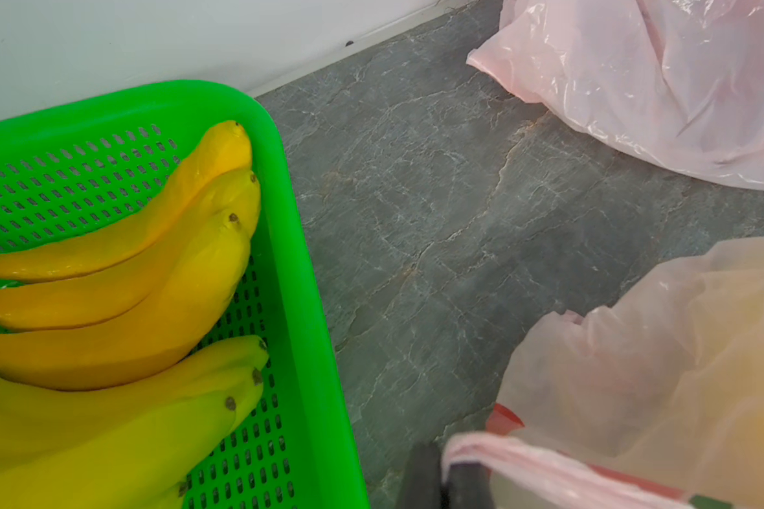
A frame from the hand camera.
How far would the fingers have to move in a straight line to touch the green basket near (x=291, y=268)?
0.134 m.
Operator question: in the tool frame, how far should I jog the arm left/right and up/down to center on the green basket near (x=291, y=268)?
0.066 m left, then 0.025 m down.
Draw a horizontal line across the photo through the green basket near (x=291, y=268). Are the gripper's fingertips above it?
No.
